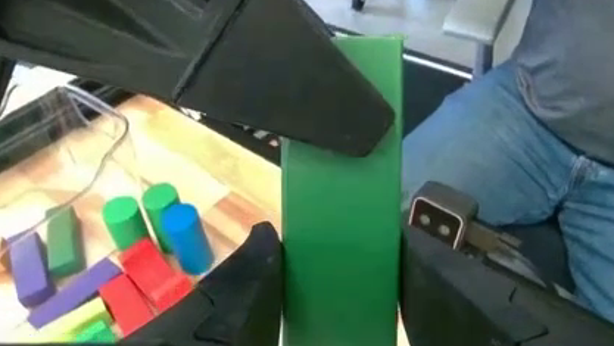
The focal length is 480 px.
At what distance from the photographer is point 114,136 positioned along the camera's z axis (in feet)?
1.806

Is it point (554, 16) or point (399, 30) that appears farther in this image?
point (399, 30)

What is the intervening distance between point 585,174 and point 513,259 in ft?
1.496

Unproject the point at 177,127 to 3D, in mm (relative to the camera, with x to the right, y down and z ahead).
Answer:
(-152, -54, 555)

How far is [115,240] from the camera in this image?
0.391 metres

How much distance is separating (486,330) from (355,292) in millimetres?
35

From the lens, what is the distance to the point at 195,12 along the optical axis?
0.276 ft

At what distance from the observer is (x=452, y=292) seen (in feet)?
0.247

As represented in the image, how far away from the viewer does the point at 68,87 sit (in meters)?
0.550

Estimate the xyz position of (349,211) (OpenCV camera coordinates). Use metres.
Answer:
(0.008, 0.008, 0.096)

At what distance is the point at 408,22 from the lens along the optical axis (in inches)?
91.56

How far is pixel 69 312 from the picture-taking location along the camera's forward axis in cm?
35.6

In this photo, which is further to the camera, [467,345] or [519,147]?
[519,147]

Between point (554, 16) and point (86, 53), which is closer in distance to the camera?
point (86, 53)

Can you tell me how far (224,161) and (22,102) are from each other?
0.239m

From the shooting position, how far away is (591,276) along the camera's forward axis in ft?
2.287

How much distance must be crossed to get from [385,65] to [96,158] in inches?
19.59

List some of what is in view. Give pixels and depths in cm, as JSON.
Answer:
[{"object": "long green bar", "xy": [342, 206], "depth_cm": 9.6}, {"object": "person", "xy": [613, 119], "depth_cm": 66.0}]
